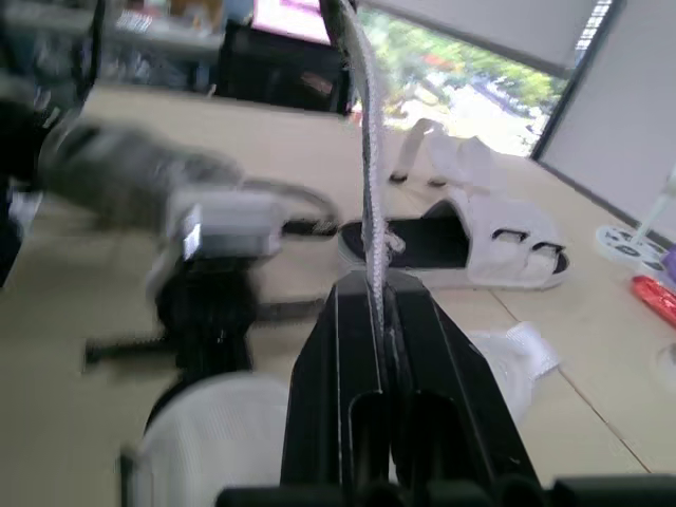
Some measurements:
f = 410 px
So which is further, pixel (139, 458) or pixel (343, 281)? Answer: pixel (139, 458)
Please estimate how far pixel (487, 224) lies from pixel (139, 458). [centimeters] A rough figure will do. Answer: about 33 centimetres
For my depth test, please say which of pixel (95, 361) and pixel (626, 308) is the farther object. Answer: pixel (626, 308)
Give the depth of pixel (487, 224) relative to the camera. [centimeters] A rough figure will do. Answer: about 38 centimetres
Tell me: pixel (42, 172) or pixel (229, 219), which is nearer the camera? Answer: pixel (229, 219)
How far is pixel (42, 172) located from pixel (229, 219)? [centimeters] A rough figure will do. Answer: about 16 centimetres
